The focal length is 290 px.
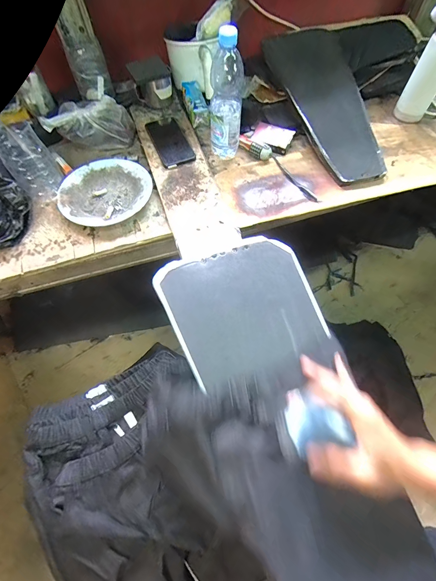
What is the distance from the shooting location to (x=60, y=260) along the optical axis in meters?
0.564

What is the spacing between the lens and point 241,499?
1.209ft

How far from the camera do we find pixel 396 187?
2.116ft

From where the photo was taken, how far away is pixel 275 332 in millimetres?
467

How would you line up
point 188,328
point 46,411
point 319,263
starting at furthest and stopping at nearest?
1. point 319,263
2. point 46,411
3. point 188,328

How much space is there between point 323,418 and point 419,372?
1.173m

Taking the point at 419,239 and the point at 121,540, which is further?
the point at 419,239

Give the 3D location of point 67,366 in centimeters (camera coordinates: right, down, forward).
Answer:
(-63.8, 32.3, 124.0)

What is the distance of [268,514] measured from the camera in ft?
1.179

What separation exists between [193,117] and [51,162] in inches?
13.70

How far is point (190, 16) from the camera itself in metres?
0.768

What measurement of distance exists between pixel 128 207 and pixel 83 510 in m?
0.588

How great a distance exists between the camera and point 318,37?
78.8 centimetres

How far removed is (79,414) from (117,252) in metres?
0.344

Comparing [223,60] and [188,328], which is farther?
[223,60]

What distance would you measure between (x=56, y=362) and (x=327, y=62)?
4.595 ft

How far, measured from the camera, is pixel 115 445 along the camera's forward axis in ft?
1.935

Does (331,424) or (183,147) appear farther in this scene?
(183,147)

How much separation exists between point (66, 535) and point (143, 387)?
283 mm

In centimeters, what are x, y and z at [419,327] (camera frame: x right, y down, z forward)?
(92.1, 16.9, 133.5)

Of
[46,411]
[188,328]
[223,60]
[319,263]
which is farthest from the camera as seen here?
[319,263]

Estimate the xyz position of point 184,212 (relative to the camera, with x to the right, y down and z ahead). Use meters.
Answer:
(-0.068, -0.161, 0.602)

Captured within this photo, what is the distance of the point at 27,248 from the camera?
1.904 ft
